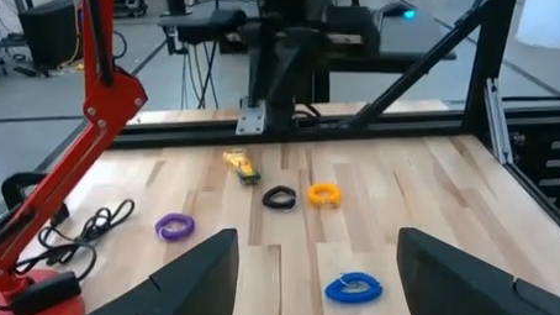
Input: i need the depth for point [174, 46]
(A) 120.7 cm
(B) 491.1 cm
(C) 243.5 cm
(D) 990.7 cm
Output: A
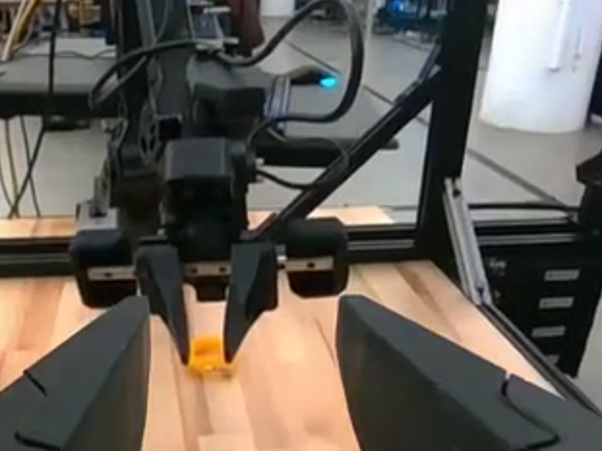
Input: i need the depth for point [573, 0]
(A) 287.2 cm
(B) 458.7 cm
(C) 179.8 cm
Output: B
